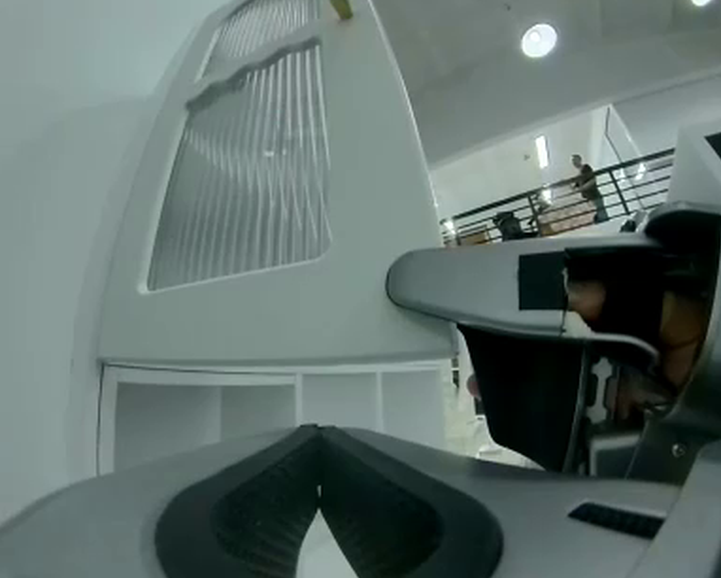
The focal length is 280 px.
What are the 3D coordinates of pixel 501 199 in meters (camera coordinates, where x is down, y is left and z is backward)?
(-1.710, -2.747, -5.235)

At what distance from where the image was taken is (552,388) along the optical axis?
0.364ft

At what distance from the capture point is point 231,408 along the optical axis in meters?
0.491

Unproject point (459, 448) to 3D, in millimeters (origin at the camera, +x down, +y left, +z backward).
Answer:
(892, -577, -1481)

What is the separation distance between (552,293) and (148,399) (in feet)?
1.827

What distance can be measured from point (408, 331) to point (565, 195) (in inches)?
224.21

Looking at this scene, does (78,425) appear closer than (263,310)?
No

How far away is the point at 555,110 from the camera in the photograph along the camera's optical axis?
3.953 metres

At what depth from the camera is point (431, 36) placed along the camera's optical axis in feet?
11.064

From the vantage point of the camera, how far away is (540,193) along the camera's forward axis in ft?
14.763

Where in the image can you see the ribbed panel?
(250, 165)

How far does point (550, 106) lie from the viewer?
3.920m

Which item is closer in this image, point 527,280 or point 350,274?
point 527,280

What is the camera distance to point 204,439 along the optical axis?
464 millimetres

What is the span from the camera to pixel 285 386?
16.69 inches

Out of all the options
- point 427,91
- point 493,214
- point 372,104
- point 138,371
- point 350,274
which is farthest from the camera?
point 493,214

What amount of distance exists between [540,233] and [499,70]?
2638mm

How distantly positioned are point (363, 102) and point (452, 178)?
5.547 m
